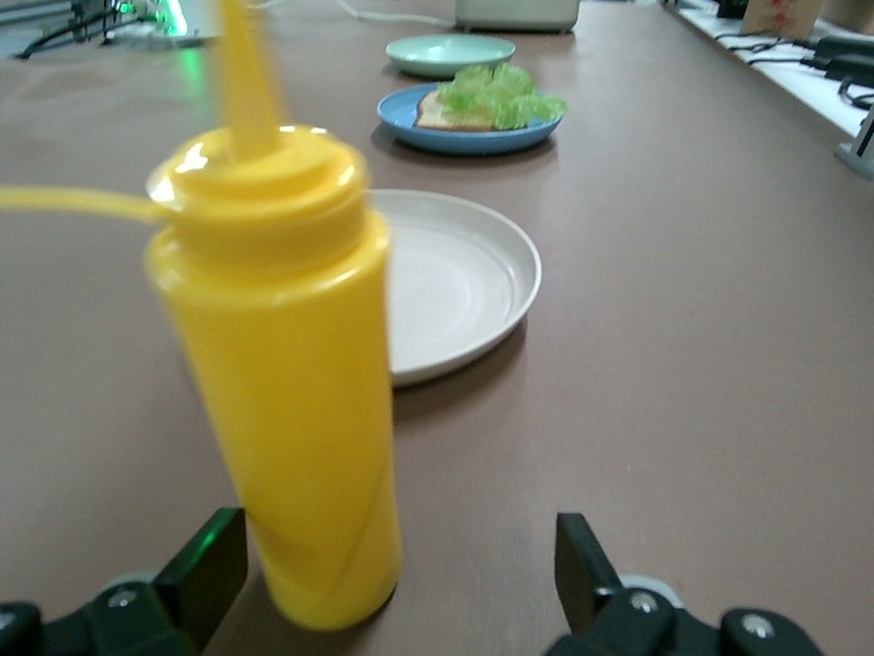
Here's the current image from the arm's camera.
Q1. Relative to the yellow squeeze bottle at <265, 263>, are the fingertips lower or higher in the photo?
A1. The fingertips are lower in the photo.

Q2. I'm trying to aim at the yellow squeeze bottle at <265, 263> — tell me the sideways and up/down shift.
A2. Correction is 0.8 in left and 3.1 in up.

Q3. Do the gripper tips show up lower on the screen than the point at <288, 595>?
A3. No.

